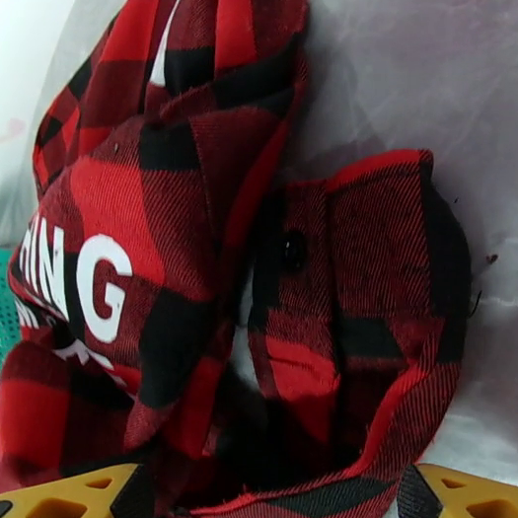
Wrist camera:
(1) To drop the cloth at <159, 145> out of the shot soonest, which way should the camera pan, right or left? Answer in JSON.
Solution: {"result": "right"}
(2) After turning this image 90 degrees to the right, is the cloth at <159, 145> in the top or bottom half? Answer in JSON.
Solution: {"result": "top"}
